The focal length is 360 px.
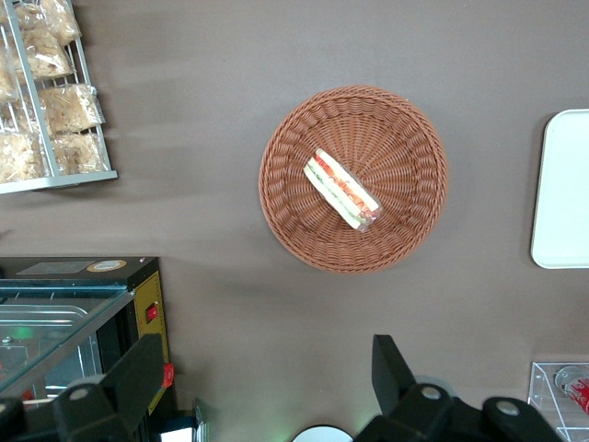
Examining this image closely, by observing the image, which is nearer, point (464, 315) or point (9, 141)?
point (9, 141)

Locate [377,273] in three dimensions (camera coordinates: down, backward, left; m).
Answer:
(0.087, -0.648, -0.146)

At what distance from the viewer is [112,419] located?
0.088m

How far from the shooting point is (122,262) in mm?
630

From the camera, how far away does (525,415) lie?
92 mm

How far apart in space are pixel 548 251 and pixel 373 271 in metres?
0.318

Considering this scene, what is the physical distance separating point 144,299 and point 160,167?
0.230 metres

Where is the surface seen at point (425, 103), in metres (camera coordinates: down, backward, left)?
(-0.199, -0.580, -0.210)

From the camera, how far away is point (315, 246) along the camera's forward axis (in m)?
0.610

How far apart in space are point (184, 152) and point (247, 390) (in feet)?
1.570

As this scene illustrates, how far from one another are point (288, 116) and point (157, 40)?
257 mm

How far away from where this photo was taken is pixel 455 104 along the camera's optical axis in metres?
0.578

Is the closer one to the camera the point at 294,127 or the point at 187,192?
the point at 294,127

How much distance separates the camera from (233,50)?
0.578m

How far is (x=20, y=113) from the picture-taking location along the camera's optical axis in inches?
18.98

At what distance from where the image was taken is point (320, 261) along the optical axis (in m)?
0.600

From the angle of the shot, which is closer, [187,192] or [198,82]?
[198,82]

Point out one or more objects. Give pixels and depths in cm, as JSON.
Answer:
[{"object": "basket", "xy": [405, 139], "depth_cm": 57.4}]
